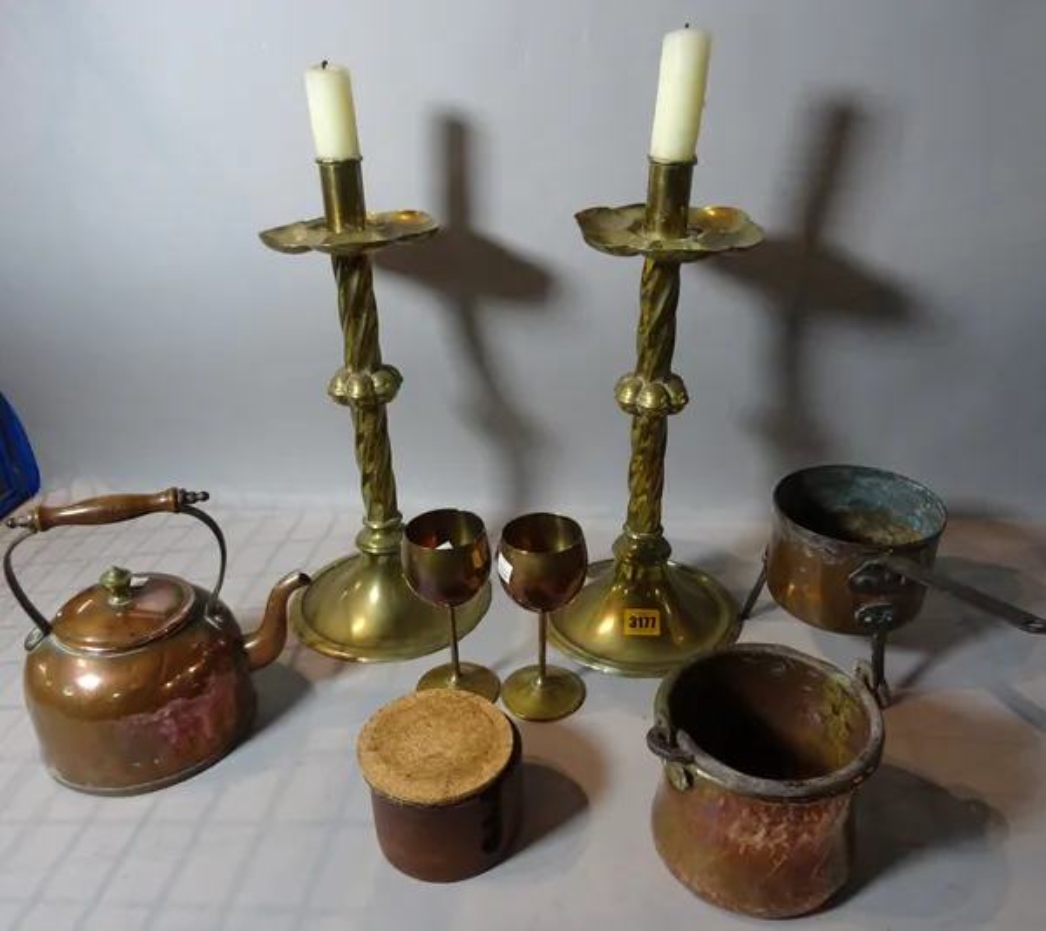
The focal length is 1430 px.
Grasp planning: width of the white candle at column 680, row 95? About 35 mm across.
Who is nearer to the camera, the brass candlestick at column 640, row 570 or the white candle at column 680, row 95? The white candle, by the look of it.
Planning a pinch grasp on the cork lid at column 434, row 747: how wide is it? Somewhere near 111 mm.
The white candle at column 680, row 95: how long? That's around 101 mm.
